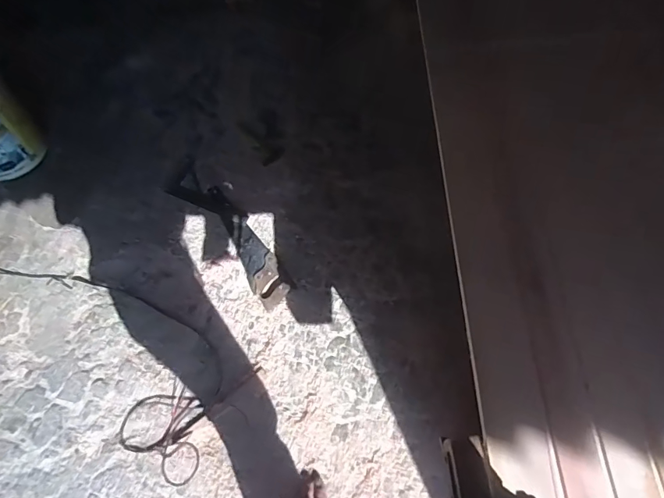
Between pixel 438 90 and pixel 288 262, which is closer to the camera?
pixel 438 90

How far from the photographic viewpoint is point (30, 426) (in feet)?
4.083

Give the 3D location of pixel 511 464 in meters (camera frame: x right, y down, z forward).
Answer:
(0.203, 0.243, 0.509)

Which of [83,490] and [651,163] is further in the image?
[83,490]

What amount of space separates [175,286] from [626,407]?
124.0 centimetres

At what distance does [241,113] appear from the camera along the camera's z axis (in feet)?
5.766

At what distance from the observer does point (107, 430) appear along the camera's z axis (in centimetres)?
123.7

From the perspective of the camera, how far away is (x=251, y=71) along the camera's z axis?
1787mm

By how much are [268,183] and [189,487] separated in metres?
0.951

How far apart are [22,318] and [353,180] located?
3.815ft

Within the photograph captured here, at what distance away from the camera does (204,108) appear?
1.779 meters

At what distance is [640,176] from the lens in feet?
2.109

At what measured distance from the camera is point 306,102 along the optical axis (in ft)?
5.626

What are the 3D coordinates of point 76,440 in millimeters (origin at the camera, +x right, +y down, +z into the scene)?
(-693, 516, 1222)

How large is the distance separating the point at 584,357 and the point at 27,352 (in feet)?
4.878

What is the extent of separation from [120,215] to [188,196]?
0.247 m

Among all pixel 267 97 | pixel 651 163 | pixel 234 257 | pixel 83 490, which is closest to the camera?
pixel 651 163

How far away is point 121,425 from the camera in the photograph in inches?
49.20

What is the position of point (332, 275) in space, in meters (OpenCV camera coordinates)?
(0.000, 0.081, 1.435)

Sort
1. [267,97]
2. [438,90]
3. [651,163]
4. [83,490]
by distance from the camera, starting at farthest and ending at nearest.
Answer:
[267,97] > [83,490] > [438,90] > [651,163]

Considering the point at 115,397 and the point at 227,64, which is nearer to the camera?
the point at 115,397

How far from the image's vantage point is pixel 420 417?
4.023 feet

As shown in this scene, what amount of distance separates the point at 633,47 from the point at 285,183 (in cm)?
106.0
